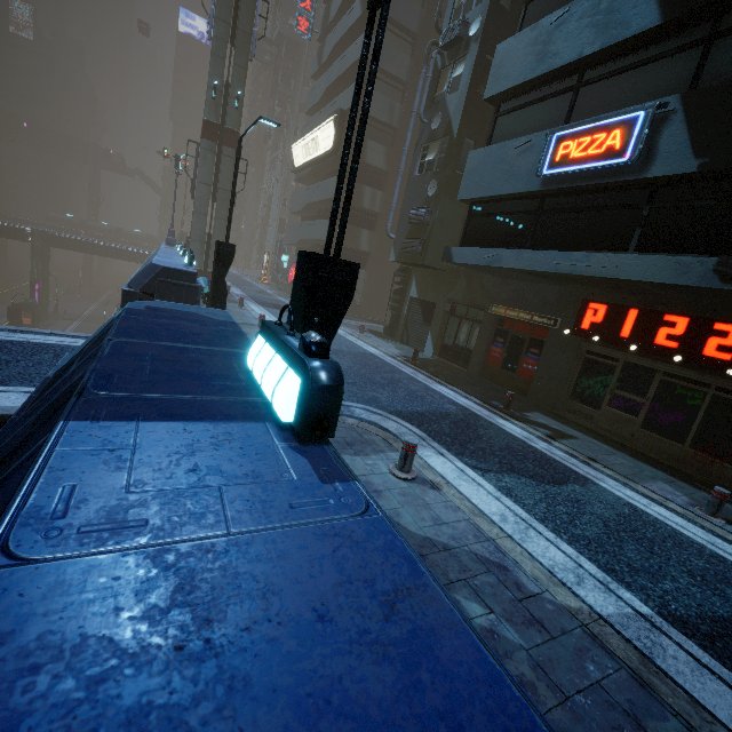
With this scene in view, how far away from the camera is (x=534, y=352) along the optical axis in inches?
503

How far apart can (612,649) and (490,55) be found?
736 inches

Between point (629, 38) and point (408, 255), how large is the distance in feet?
32.7

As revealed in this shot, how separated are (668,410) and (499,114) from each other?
9.77m

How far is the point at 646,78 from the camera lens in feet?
25.6

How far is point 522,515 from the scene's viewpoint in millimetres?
5559

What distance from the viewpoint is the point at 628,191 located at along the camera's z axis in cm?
795

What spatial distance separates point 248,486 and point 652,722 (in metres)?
3.95

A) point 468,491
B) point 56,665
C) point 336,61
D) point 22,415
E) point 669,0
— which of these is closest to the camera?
point 56,665

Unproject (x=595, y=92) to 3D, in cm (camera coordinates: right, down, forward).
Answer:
(549, -656, 877)

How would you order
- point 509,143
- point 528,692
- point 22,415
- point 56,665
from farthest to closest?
point 509,143 → point 528,692 → point 22,415 → point 56,665

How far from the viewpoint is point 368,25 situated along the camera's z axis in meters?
3.83

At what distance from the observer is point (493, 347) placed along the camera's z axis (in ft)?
47.1

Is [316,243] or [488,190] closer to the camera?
[488,190]

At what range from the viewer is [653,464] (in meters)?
9.13

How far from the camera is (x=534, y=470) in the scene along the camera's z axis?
23.9 ft

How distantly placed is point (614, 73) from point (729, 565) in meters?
10.0

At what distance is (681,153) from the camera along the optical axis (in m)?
6.88

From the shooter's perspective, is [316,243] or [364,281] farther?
[316,243]

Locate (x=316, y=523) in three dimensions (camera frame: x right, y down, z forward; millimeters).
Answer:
(-181, 571, 1328)

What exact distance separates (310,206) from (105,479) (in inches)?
1357

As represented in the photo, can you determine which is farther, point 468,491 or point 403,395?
point 403,395

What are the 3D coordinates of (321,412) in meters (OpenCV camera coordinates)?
(-0.22, 0.23, 1.85)
